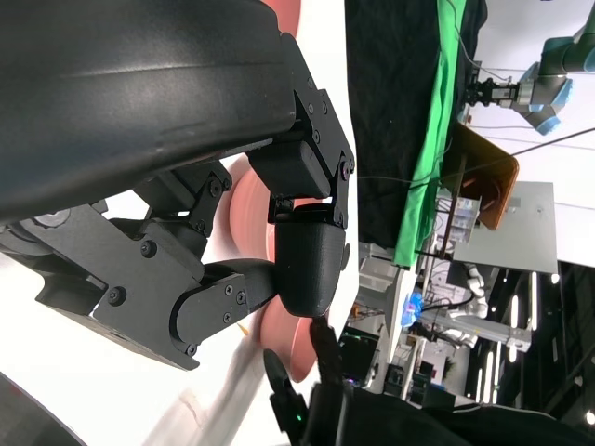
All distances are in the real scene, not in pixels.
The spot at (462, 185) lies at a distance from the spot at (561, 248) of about 1.76 m.
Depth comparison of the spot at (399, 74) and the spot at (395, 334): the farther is the spot at (395, 334).
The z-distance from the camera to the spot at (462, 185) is 1.22 m.
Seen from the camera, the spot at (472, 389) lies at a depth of 4.23 m.
